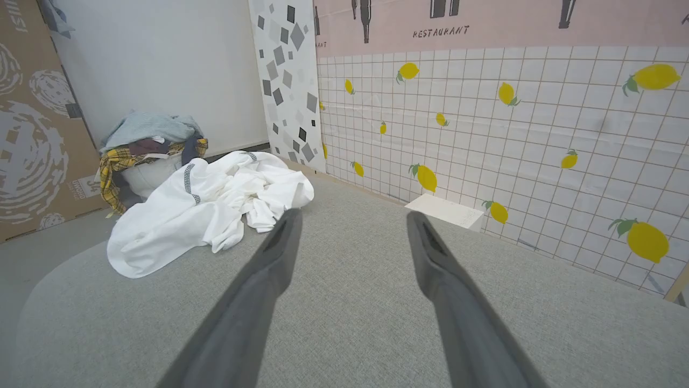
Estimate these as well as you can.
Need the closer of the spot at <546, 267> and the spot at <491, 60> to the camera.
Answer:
the spot at <546, 267>
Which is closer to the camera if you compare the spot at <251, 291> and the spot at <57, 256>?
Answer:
the spot at <251, 291>
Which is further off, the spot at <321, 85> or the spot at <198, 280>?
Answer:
the spot at <321, 85>
